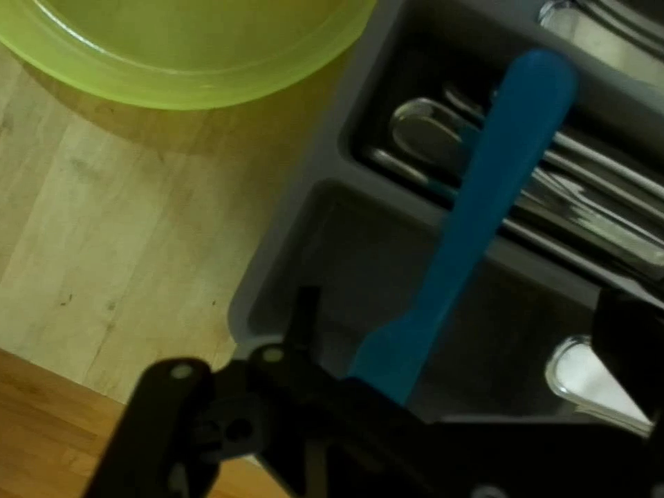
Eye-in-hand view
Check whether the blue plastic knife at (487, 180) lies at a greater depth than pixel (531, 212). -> No.
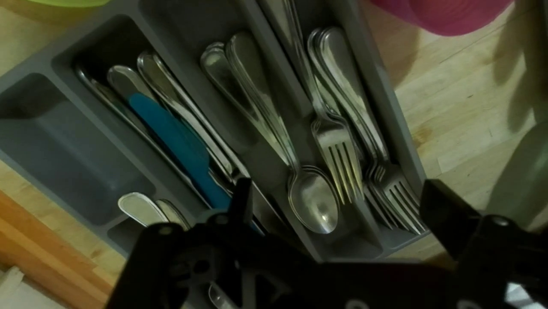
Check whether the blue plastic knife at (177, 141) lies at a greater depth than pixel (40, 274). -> No.
